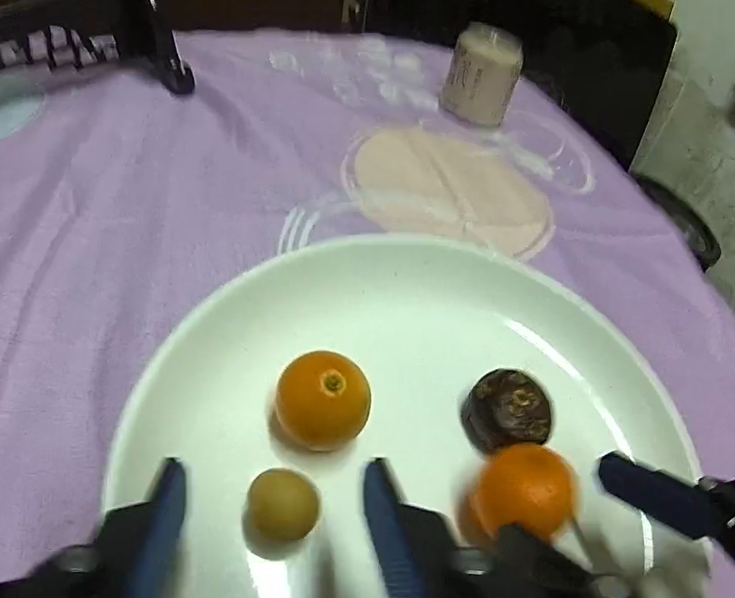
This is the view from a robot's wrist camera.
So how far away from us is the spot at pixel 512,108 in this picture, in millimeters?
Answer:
492 mm
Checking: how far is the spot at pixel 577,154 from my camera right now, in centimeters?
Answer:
45.1 cm
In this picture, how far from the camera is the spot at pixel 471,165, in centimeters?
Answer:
37.3 cm
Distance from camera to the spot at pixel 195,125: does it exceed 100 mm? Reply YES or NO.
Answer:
YES
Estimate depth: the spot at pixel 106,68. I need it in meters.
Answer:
0.375 m
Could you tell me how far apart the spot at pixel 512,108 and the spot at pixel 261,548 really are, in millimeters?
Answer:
497 mm
